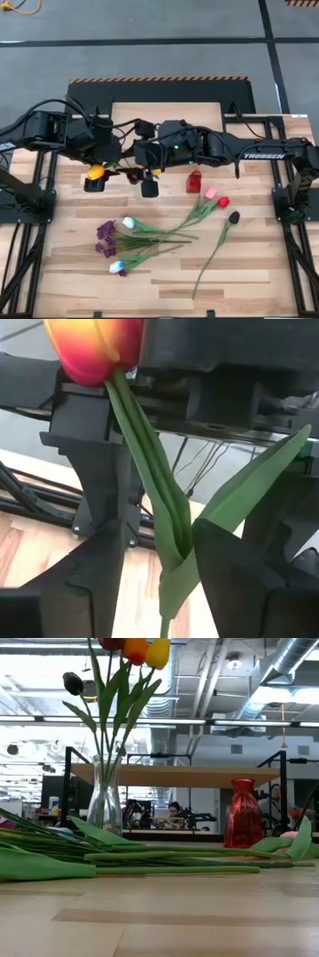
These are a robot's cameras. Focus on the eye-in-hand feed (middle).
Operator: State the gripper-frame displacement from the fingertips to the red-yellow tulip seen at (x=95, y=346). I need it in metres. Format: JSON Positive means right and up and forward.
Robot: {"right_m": -0.022, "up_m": 0.063, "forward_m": 0.006}
